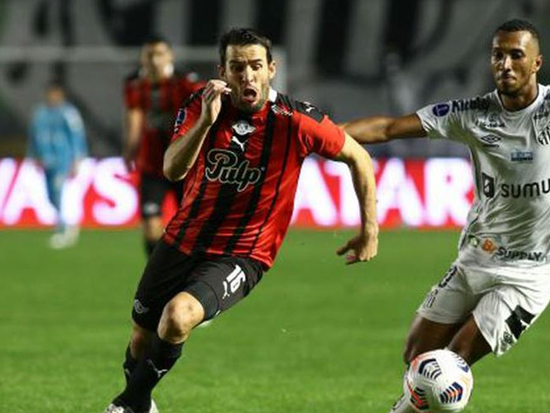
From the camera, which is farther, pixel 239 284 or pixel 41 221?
pixel 41 221

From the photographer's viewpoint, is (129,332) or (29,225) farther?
(29,225)

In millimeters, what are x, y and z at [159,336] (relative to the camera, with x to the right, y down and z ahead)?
(-563, 632, 15667)

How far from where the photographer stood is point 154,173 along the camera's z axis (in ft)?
91.7

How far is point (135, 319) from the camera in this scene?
54.2 ft

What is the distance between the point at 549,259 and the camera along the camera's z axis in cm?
1565

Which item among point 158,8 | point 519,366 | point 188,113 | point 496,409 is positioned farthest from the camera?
point 158,8

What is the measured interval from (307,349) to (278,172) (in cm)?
835

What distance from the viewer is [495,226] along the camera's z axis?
1567 centimetres

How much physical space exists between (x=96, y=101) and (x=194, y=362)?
3907cm

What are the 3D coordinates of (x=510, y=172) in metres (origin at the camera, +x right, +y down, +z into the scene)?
(1.13, -0.16, 15.52)

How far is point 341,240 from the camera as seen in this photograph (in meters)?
44.8

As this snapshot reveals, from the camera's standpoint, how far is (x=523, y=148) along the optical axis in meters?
15.4

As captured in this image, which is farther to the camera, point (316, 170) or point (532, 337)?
point (316, 170)

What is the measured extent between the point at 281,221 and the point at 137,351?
105 centimetres

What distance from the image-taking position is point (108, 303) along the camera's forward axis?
1199 inches

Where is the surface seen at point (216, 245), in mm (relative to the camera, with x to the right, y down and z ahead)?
(-292, 197, 16162)

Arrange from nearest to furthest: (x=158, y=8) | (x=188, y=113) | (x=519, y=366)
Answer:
(x=188, y=113)
(x=519, y=366)
(x=158, y=8)

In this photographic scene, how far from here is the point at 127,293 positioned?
3228 cm

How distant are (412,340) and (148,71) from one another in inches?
442

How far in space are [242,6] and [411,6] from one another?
3419 mm

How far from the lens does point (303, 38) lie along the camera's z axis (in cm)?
6431

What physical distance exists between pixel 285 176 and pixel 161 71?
10.6 metres
